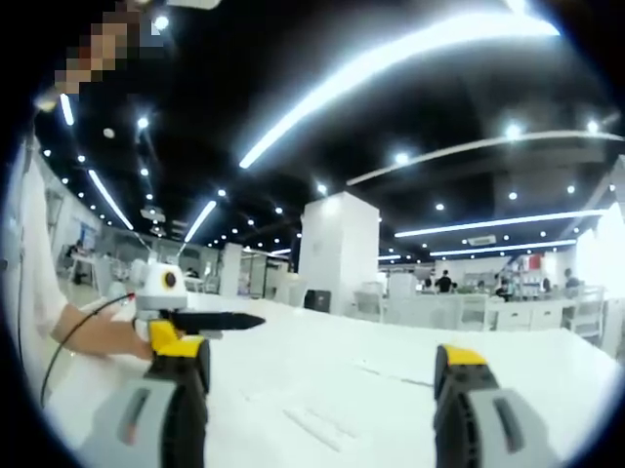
Looking at this photo, what's the depth of the point at [354, 321] (m)? -> Roughly 1.06 m.
Report the point-to-point distance between the point at [407, 321] and the point at [193, 134]. In m, please. -> Roughly 3.07 m.
So how much further back is the point at [324, 195] than the point at [193, 134], then (m)? -> Roughly 1.43 m.
which one is more distant the point at [407, 321] or the point at [290, 194] -> The point at [290, 194].
The point at [244, 139] is it farther from camera than the point at [448, 308]? True or false? -> True.
What's the 3D distance the point at [324, 195] to the point at [448, 308] (m)? -> Roughly 2.86 m.
what is distance between the point at [244, 139] and the point at [290, 194]
In m, please. -> Roughly 1.41 m.
